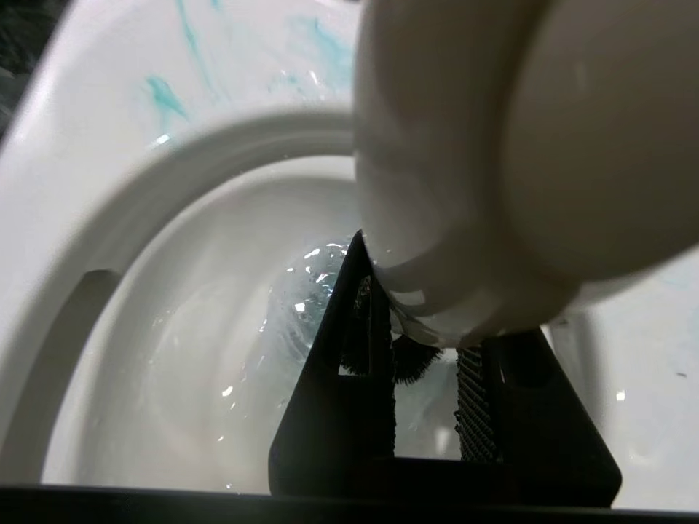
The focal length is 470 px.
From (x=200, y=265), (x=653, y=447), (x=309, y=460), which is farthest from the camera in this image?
(x=200, y=265)

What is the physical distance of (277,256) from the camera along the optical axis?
0.349 meters

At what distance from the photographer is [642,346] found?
212mm

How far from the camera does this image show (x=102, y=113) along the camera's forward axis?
0.235 metres

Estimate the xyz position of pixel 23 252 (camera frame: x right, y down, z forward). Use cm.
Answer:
(-15.4, -0.5, 22.9)

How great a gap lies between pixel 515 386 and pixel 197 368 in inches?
12.00

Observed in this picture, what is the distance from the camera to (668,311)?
21.3cm

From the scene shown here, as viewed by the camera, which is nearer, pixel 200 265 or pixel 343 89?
pixel 343 89

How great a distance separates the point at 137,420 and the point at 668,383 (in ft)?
1.037

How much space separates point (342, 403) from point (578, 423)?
3.9 centimetres

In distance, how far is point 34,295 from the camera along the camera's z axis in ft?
0.746

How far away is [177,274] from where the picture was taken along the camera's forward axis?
31.1 centimetres

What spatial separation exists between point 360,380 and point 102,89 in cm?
22.4

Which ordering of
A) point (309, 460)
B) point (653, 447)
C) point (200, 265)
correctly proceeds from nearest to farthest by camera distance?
point (309, 460) → point (653, 447) → point (200, 265)

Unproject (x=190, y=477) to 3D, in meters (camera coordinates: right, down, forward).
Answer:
(-0.114, 0.155, 0.341)

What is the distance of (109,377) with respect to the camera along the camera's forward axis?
0.974ft

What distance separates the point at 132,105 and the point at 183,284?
12.5 cm

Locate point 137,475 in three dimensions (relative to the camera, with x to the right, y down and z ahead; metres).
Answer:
(-0.141, 0.142, 0.317)

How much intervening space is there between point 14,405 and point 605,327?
290mm

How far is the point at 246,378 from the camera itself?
36.5 cm

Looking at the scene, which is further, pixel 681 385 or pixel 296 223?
pixel 296 223

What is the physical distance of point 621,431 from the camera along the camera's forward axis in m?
0.210
